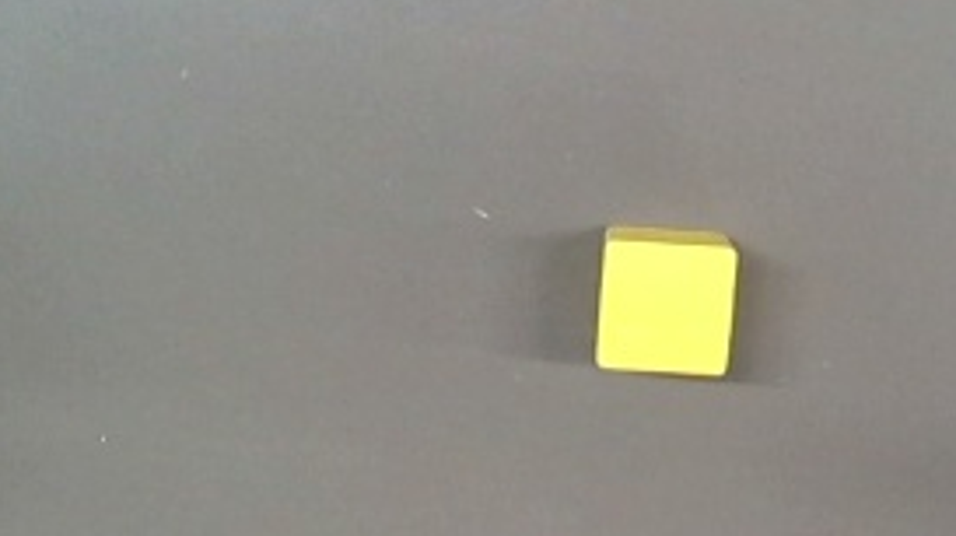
the small yellow block seen at (670, 282) width across:
4.9 cm
